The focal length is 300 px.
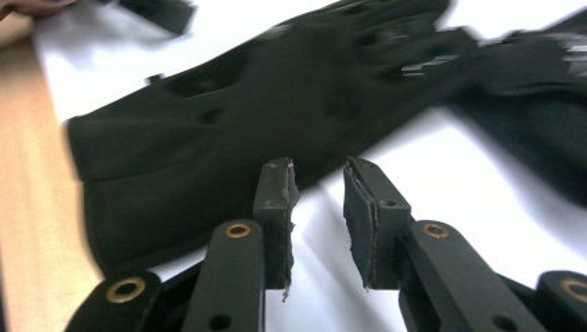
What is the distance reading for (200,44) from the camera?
0.613 ft

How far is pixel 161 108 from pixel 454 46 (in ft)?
0.441

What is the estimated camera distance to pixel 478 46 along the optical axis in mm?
124

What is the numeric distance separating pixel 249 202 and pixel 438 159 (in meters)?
0.072

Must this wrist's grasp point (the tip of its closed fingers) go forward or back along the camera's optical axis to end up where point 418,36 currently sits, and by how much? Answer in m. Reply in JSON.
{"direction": "forward", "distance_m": 0.030}

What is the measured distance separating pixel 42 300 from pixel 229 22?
17.8cm

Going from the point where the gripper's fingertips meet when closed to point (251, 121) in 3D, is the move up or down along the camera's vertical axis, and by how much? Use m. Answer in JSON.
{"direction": "up", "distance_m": 0.025}

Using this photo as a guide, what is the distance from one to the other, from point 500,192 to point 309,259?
0.222 ft

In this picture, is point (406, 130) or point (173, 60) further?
point (173, 60)

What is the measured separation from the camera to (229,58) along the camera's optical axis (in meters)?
0.163

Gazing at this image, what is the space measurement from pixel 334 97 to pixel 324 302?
0.085 metres

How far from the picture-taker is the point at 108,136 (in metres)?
0.129

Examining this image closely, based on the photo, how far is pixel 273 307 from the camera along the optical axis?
0.303 ft

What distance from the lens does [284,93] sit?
0.444ft

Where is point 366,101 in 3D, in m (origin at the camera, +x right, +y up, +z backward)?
(0.031, 0.027, -0.128)

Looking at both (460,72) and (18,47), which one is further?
(18,47)

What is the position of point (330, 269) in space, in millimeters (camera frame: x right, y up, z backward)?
(12, -33, -95)

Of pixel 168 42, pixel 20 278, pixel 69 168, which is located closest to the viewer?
pixel 20 278

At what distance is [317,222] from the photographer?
0.102 meters

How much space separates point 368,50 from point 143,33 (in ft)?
0.483

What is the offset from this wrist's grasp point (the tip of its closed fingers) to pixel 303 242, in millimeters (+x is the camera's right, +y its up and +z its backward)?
(-5, -19, 13)

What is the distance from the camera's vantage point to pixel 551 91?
9.9 cm

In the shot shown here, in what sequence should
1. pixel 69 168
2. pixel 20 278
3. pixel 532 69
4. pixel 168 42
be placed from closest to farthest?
pixel 532 69 < pixel 20 278 < pixel 69 168 < pixel 168 42

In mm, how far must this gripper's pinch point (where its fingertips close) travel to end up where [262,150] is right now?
26

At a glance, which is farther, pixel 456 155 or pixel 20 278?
pixel 20 278

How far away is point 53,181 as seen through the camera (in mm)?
158

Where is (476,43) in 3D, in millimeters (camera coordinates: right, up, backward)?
(77, 51, -125)
